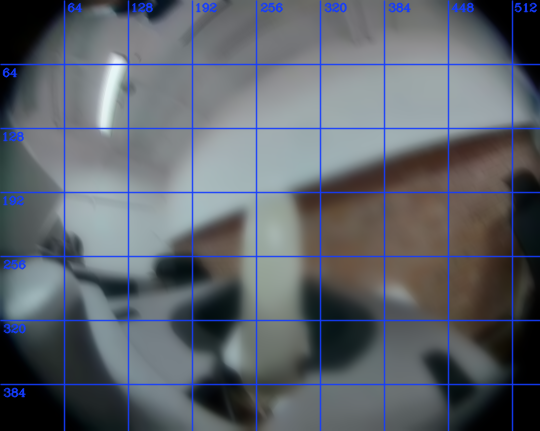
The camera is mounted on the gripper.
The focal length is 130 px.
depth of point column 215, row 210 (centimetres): 114
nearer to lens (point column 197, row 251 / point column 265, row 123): point column 265, row 123
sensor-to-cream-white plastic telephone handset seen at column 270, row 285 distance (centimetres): 9
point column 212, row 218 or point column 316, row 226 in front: point column 316, row 226
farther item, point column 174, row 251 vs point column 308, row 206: point column 174, row 251
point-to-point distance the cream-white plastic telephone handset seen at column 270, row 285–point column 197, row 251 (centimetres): 181
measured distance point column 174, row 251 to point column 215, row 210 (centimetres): 179
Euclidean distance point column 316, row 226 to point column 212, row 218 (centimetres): 92
